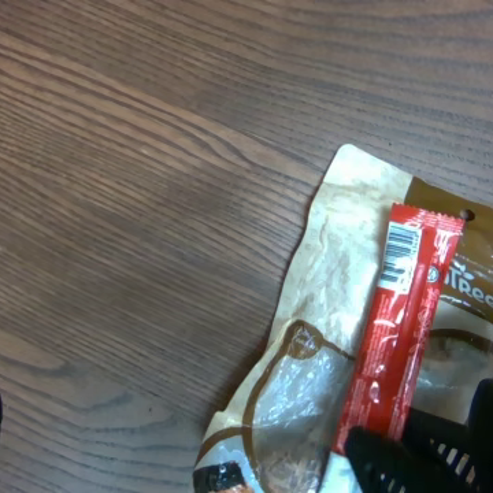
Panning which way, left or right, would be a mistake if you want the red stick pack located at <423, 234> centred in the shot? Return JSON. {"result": "left"}
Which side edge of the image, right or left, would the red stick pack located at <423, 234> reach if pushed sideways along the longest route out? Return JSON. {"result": "left"}
